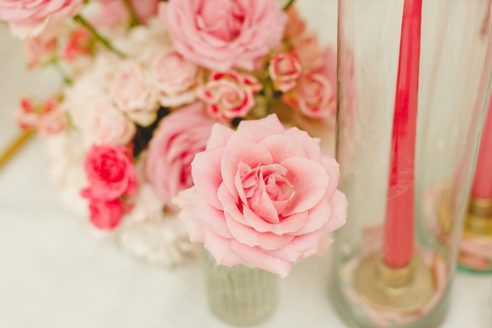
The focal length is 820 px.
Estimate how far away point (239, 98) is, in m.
0.583
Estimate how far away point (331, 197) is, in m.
0.478
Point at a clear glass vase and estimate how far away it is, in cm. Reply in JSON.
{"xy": [239, 292], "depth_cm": 59.4}
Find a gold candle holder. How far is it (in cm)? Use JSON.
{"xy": [394, 284], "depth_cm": 58.2}
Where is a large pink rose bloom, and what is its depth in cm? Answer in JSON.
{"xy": [263, 196], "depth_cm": 46.5}
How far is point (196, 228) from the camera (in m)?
0.481
